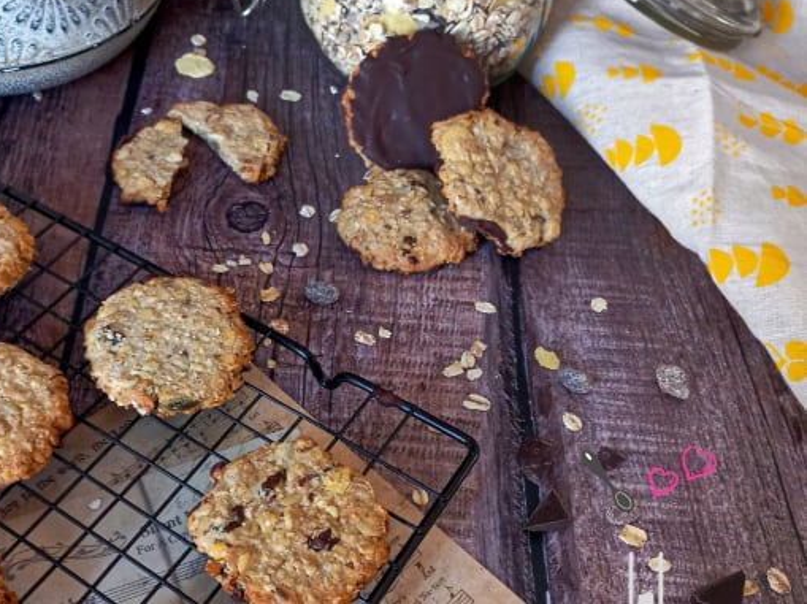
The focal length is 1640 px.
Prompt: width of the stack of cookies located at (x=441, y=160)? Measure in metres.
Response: 0.103 m

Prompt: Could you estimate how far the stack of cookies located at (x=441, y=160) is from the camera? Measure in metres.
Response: 0.675 m

